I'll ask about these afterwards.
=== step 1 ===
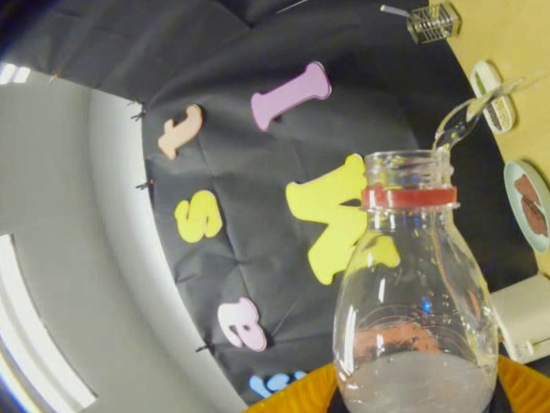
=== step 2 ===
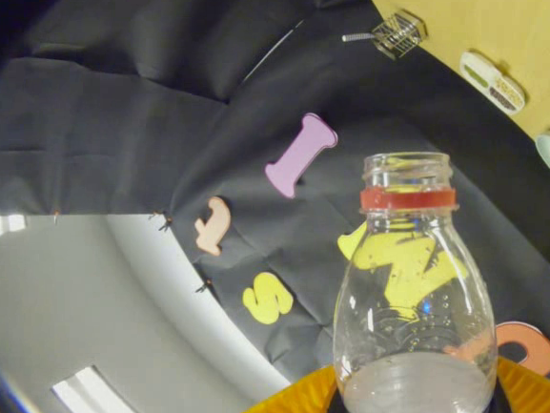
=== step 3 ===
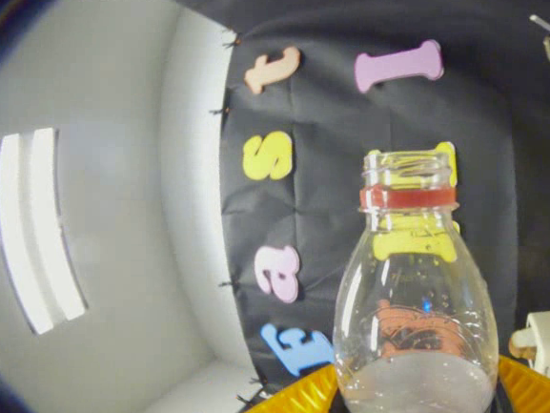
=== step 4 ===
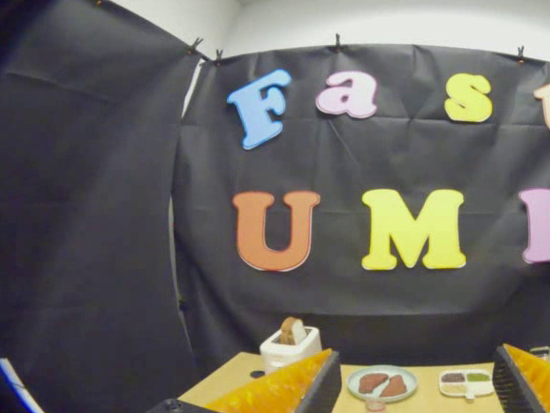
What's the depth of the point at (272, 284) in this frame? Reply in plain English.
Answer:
From the viewpoint of this photo, the point at (272, 284) is 104.0 centimeters away.
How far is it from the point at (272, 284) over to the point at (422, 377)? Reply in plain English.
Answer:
A string stretched from the point at (272, 284) to the point at (422, 377) would measure 58.8 centimeters.
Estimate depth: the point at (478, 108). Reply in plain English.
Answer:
The distance from the camera to the point at (478, 108) is 90.7 centimeters.
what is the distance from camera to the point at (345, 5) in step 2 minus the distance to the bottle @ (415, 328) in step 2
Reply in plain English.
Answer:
The offset in depth of the point at (345, 5) in step 2 relative to the bottle @ (415, 328) in step 2 is 80.1 centimeters.
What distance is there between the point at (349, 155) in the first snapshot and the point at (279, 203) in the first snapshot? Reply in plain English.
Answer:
A string stretched from the point at (349, 155) in the first snapshot to the point at (279, 203) in the first snapshot would measure 26.6 centimeters.
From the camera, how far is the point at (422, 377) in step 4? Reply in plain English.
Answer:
The depth at the point at (422, 377) in step 4 is 69.0 centimeters.
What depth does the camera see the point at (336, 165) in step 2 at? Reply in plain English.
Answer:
As far as I can tell, the point at (336, 165) in step 2 is 90.0 centimeters from the camera.
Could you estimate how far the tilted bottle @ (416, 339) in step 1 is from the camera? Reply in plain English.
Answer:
From the lens, the tilted bottle @ (416, 339) in step 1 is about 7.9 centimeters away.
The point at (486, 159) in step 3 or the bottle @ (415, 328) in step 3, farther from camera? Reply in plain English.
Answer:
Between the point at (486, 159) in step 3 and the bottle @ (415, 328) in step 3, the object deeper in the scene is the point at (486, 159) in step 3.
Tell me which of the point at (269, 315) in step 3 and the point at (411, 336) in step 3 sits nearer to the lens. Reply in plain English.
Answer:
In the comparison between the point at (269, 315) in step 3 and the point at (411, 336) in step 3, the closer to the camera is the point at (411, 336) in step 3.
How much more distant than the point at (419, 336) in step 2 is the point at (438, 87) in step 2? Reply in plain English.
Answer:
Subtracting the depth of the point at (419, 336) in step 2 from that of the point at (438, 87) in step 2 gives 60.6 centimeters.
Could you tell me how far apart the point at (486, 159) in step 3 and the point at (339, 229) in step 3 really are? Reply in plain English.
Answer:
The real-world distance between the point at (486, 159) in step 3 and the point at (339, 229) in step 3 is approximately 48.6 centimeters.
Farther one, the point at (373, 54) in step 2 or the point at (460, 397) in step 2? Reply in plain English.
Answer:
Between the point at (373, 54) in step 2 and the point at (460, 397) in step 2, the one lying at greater depth is the point at (373, 54) in step 2.
